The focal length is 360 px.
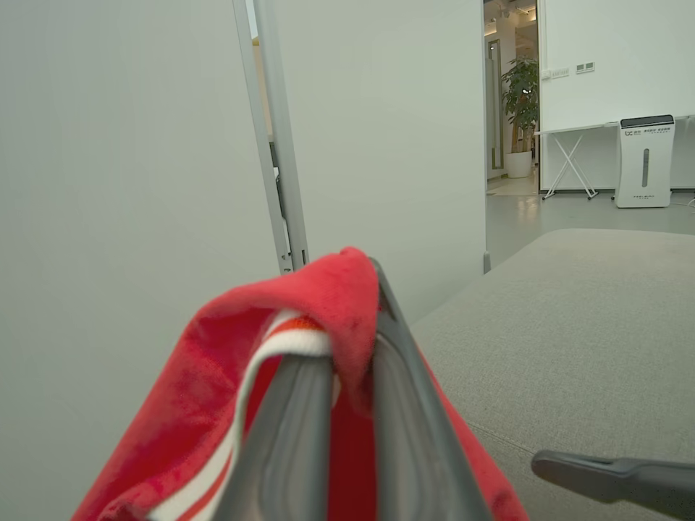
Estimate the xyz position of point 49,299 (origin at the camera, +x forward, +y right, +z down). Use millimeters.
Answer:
(473, -415, 54)

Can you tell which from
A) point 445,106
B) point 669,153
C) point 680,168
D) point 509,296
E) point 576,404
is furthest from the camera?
point 680,168

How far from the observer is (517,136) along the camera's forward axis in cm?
449.8

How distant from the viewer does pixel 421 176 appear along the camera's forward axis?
107.2 cm

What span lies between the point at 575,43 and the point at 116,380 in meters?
4.015

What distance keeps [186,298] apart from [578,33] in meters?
3.871

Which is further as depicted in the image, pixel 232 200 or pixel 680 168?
pixel 680 168

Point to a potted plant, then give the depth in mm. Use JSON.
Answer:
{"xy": [518, 93], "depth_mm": 4263}

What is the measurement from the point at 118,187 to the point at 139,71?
0.600ft

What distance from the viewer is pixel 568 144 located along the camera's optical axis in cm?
337.7

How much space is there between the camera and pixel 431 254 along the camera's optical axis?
3.815 ft

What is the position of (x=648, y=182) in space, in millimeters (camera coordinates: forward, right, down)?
(2693, 2334, -604)

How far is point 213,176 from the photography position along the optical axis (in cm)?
63.0

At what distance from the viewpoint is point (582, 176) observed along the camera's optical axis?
3400 millimetres

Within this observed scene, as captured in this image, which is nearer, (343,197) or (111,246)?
(111,246)

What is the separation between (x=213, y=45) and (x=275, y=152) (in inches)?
8.56

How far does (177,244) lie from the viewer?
59.5cm

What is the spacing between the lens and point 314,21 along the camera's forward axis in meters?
0.733
